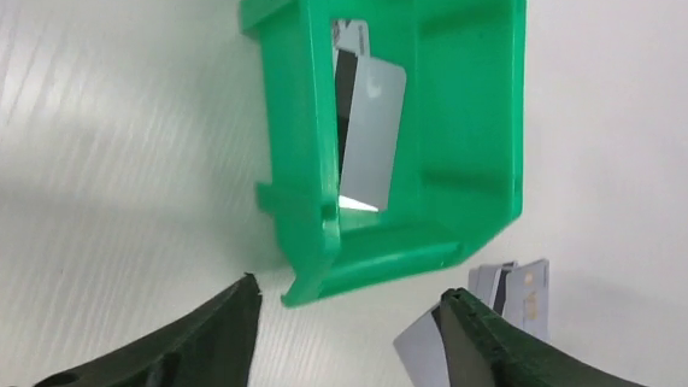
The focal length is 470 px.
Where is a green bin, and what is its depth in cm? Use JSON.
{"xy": [442, 6], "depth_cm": 26.1}
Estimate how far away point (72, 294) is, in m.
0.215
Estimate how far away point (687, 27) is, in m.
0.456
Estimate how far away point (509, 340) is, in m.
0.098
